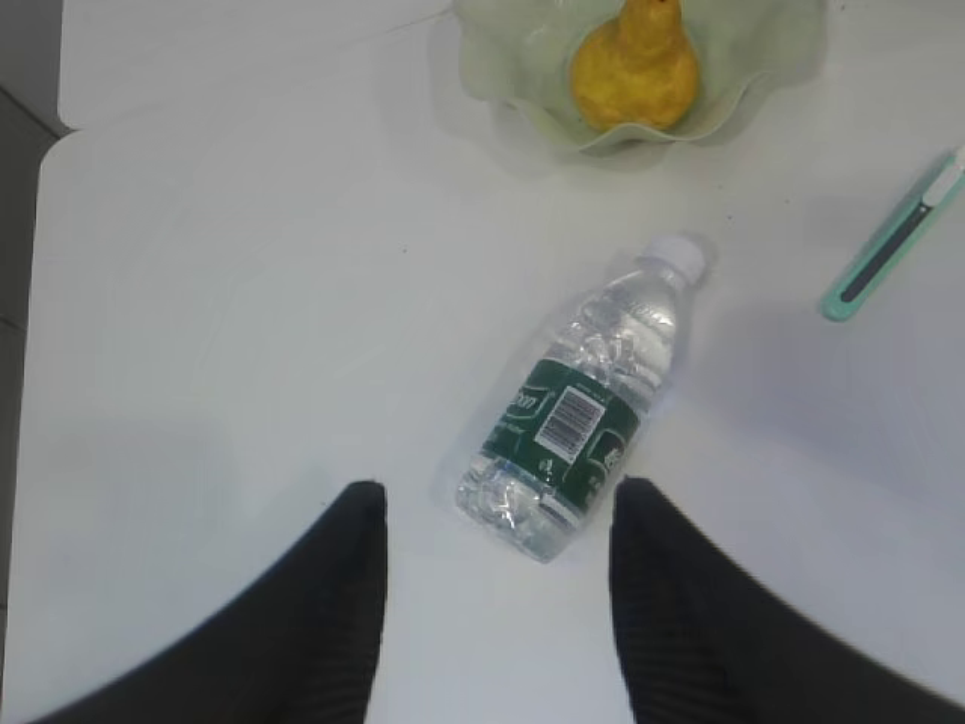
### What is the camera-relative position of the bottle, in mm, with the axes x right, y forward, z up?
[37, 341, -44]

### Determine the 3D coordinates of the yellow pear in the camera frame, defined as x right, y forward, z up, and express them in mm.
[85, 416, 150]

